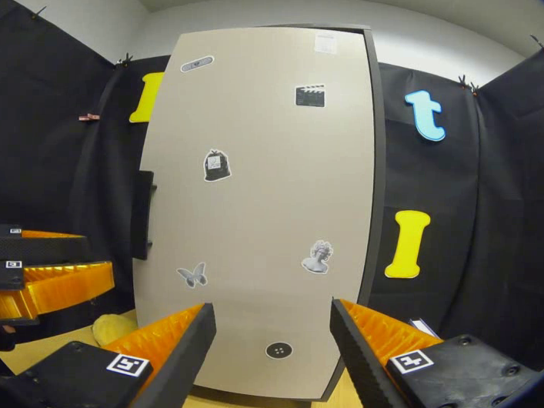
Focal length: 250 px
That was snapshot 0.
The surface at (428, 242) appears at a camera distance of 0.75m.
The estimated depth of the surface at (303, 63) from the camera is 0.31m.
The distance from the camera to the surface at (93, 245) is 0.82m.
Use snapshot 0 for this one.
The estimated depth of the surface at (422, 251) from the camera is 0.76m.
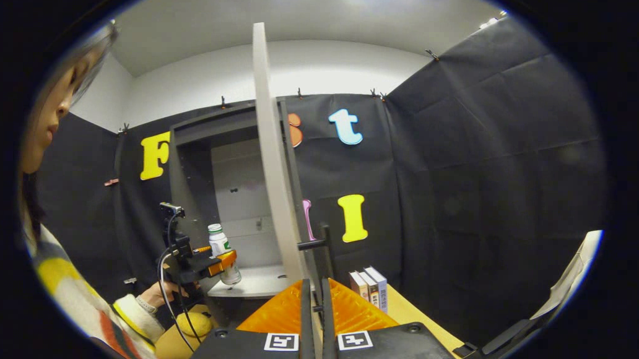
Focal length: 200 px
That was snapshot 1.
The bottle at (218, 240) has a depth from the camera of 0.44m.
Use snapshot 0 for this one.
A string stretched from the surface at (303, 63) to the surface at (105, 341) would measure 0.83m.
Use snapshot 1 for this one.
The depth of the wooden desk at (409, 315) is 0.49m.
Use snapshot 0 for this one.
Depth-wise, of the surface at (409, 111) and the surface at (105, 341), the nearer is the surface at (105, 341).
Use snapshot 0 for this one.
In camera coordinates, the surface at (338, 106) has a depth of 0.30m.
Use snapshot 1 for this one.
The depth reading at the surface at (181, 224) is 0.45m.
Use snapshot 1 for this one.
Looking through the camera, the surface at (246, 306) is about 0.67m away.
